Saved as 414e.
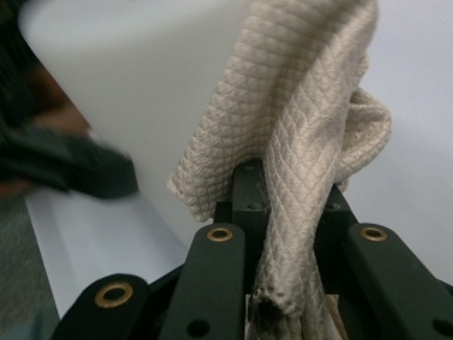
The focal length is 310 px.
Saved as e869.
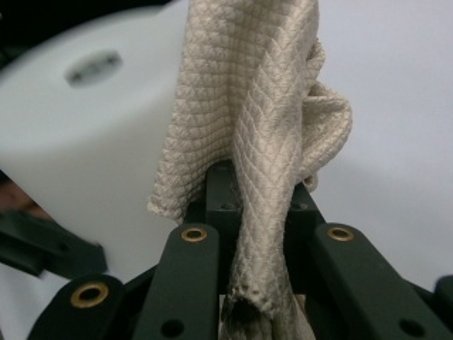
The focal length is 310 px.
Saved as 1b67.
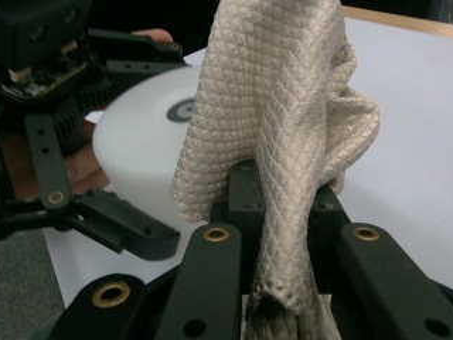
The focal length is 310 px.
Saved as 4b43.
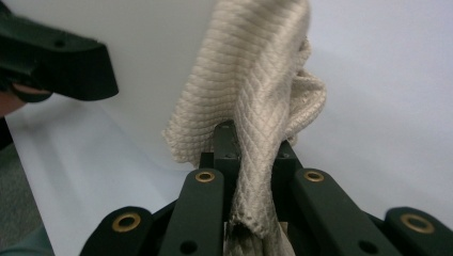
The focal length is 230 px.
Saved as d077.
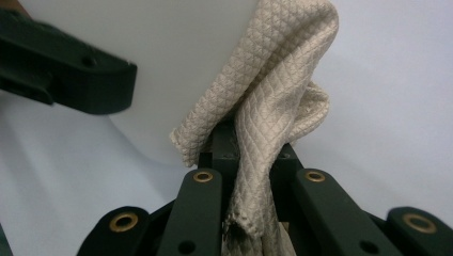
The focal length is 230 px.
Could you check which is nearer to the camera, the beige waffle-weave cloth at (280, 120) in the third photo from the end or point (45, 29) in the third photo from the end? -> beige waffle-weave cloth at (280, 120) in the third photo from the end
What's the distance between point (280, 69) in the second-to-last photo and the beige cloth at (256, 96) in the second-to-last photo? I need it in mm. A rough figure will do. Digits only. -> 12
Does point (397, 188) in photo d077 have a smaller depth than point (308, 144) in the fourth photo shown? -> yep
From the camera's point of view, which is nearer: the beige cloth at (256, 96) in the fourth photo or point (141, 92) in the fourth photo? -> beige cloth at (256, 96) in the fourth photo
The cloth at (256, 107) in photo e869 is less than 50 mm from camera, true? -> nope
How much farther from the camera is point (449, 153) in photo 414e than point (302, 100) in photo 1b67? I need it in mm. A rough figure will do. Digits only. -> 79
